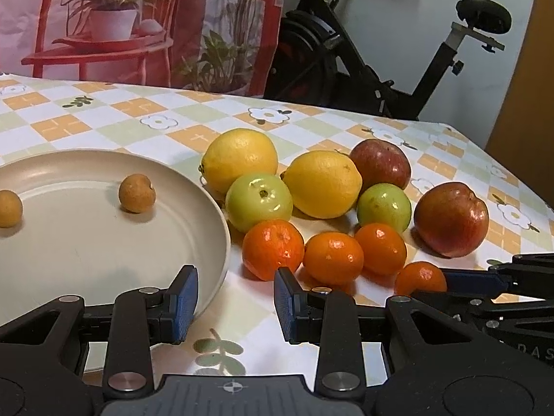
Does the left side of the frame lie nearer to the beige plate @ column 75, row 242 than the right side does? yes
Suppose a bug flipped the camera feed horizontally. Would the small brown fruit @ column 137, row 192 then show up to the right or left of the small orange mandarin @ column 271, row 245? right
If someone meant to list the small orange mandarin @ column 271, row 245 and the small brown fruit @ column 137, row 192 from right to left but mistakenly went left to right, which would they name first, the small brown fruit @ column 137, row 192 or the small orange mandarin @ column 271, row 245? the small brown fruit
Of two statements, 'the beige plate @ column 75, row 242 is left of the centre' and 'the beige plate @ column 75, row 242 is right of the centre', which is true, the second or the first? the first
